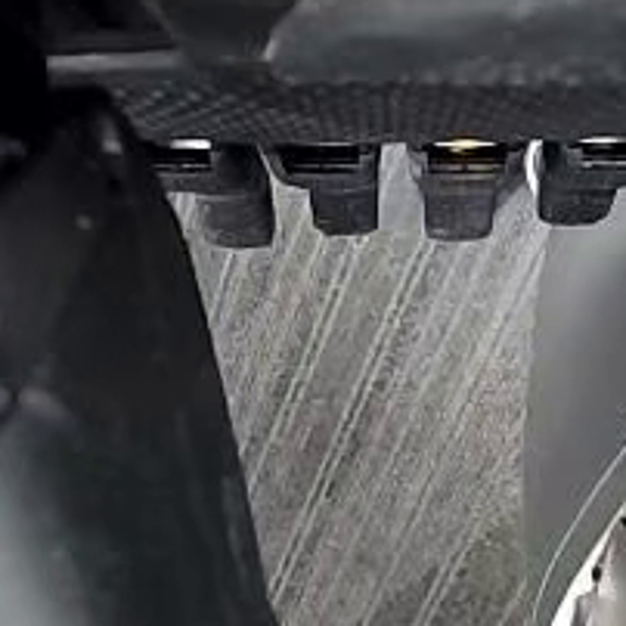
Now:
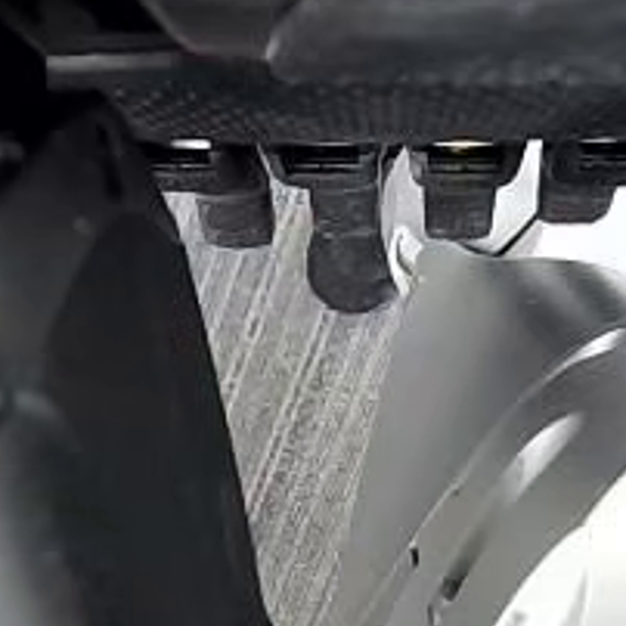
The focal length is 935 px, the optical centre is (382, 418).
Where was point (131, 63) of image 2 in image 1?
on the gripper
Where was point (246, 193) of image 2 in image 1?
on the gripper
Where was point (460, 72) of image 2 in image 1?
on the gripper
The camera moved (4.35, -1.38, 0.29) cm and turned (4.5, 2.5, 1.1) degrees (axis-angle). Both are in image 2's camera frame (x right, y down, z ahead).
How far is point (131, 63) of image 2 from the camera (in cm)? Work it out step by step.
Same point in image 1: it moves with the camera, so can't triangulate
Depth ≈ 6.7 cm
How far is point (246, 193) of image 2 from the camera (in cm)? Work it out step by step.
Same point in image 1: it moves with the camera, so can't triangulate
Depth ≈ 11.2 cm
